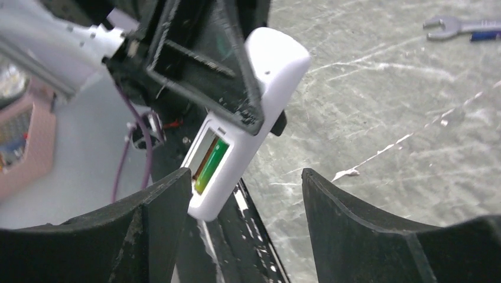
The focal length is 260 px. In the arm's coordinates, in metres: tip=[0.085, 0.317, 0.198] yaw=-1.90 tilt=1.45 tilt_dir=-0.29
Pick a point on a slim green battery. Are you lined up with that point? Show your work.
Slim green battery: pixel (220, 150)
Where the gripper would land if lowered vertically: (304, 238)
Error right in the image ≈ -0.021 m
Error up in the image ≈ 0.021 m
Image right, in the arm's axes = (cos(yaw), sin(yaw)) = (cos(-1.90), sin(-1.90)) = (-0.323, -0.946)
Image up, in the arm's axes = (-sin(yaw), cos(yaw)) = (0.946, -0.323)
Move = error right × image right + error up × image up = -0.021 × (-0.323, -0.946) + 0.021 × (0.946, -0.323) = (0.027, 0.013) m
Target = tip + move = (0.085, 0.317) + (0.027, 0.013) = (0.112, 0.330) m
Distance to move = √(0.027² + 0.013²) = 0.030 m
Lined up (within 0.02 m)? 0.030 ≥ 0.02, so no
